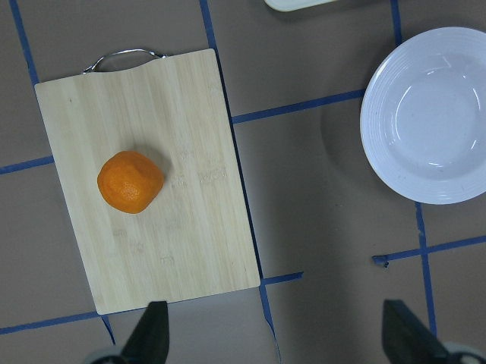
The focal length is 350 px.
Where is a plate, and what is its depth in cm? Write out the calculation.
Pixel: (424, 117)
Edge pixels: (423, 32), (423, 202)
Apparent span = 202 - 32 = 170 px
True span: about 21.3 cm
Depth = focal length * true span / apparent span = 350 * 21.3 / 170 = 43.9 cm
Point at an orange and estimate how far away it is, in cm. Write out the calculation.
Pixel: (130, 180)
Edge pixels: (106, 162), (151, 201)
Apparent span = sqrt((151 - 106)^2 + (201 - 162)^2) = 60 px
True span: about 7.1 cm
Depth = focal length * true span / apparent span = 350 * 7.1 / 60 = 41.4 cm
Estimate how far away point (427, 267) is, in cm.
51.7
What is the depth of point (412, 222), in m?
0.506
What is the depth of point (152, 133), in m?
0.474
